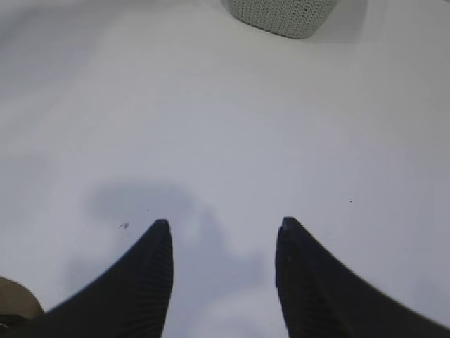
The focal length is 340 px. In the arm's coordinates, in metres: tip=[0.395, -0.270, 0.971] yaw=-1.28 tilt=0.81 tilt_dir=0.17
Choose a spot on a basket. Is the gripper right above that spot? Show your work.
Basket: pixel (296, 19)
Spot straight below the gripper: (191, 267)
Error right in the picture ≈ 0.121 m
Error up in the picture ≈ 0.284 m
Picture right, in the arm's axes = (cos(yaw), sin(yaw)) = (cos(-1.28), sin(-1.28)) = (0.287, -0.958)
Picture up, in the arm's axes = (-sin(yaw), cos(yaw)) = (0.958, 0.287)
Move = error right × picture right + error up × picture up = 0.121 × (0.287, -0.958) + 0.284 × (0.958, 0.287) = (0.307, -0.034) m
New position = tip + move = (0.395, -0.270) + (0.307, -0.034) = (0.702, -0.304) m
Length of the move = √(0.307² + (-0.034)²) = 0.309 m
Lined up (within 0.02 m)? 0.309 ≥ 0.02, so no
